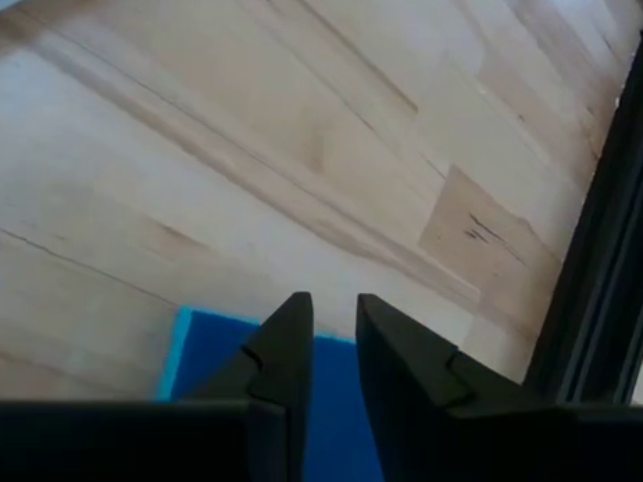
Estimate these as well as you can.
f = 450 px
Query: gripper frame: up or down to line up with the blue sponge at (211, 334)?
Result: down
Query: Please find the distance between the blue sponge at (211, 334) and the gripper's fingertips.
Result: 5.9 cm
